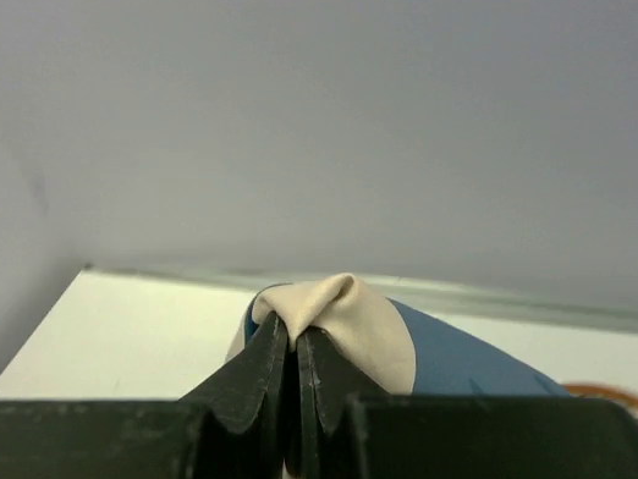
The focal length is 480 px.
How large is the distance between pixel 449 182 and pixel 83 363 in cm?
54.3

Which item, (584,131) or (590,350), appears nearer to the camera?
(584,131)

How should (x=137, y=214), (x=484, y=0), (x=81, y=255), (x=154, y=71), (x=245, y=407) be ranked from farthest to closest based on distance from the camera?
(x=81, y=255) → (x=137, y=214) → (x=154, y=71) → (x=484, y=0) → (x=245, y=407)

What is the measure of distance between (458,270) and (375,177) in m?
0.18

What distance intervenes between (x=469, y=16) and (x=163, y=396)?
54.1cm

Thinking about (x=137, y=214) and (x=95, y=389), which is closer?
(x=95, y=389)

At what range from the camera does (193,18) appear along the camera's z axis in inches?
19.41

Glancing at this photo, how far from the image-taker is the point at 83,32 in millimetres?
530

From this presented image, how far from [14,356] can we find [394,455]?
0.86 metres

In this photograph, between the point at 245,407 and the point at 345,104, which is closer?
the point at 245,407

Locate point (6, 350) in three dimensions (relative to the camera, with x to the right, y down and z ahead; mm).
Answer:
(-484, 171, 709)

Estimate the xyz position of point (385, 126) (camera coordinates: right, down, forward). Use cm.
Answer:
(7.2, -12.2, 53.1)

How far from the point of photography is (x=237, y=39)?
499 mm

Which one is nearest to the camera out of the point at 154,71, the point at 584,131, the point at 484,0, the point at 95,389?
the point at 484,0

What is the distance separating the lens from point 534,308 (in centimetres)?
63.6

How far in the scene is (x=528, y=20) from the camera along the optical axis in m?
0.43

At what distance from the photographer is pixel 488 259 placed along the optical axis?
627 millimetres

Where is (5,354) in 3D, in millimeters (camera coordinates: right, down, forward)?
(-485, 179, 707)

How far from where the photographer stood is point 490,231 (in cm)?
59.5

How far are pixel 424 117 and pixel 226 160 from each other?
25.2 centimetres

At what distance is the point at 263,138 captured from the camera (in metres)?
0.58

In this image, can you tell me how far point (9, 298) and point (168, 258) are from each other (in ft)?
0.82

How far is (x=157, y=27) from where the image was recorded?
508mm
